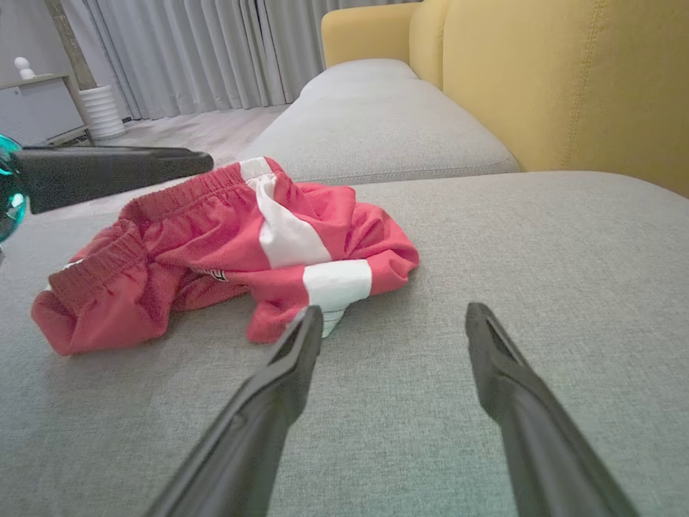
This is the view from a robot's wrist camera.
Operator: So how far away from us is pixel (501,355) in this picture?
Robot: 3.1 inches
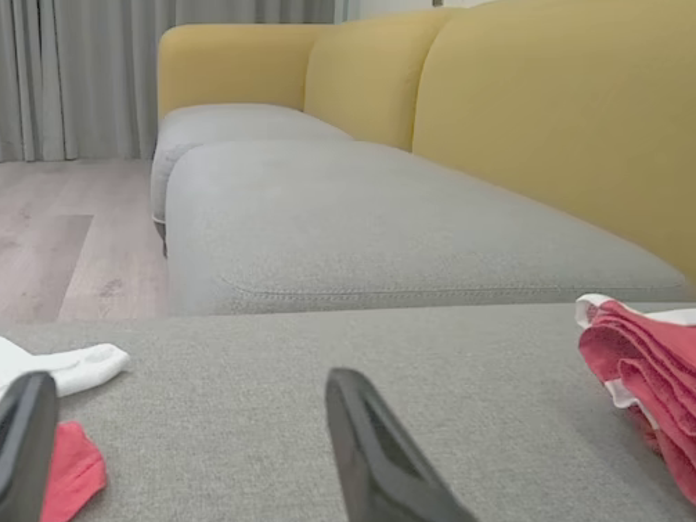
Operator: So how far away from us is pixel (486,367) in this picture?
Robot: 16.7 inches
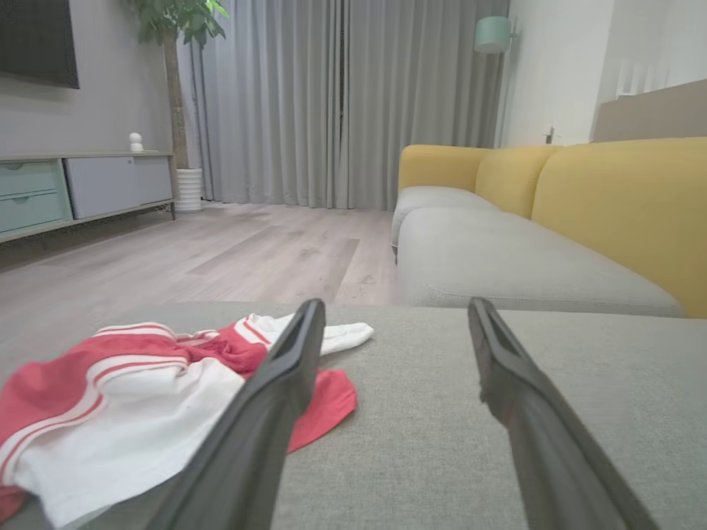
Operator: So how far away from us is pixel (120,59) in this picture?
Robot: 109.1 inches
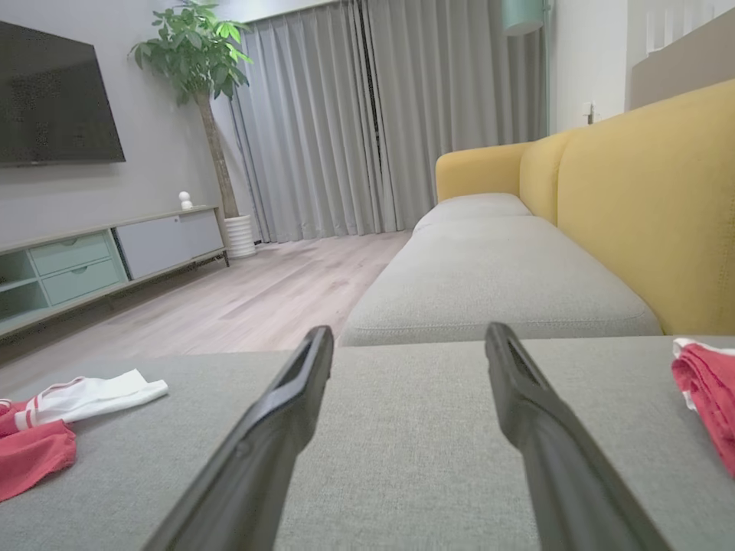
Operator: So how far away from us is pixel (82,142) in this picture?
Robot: 95.4 inches
